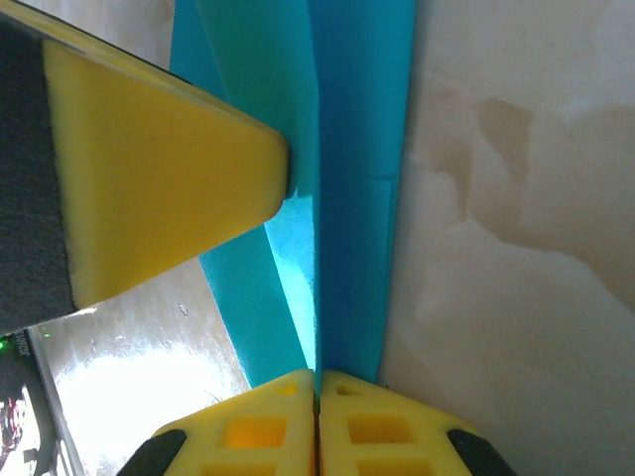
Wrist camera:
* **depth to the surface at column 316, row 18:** 0.081 meters
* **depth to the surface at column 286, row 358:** 0.104 meters
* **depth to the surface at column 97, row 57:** 0.048 meters
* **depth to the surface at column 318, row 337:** 0.086 meters
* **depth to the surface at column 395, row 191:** 0.080 meters
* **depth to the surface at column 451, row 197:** 0.073 meters
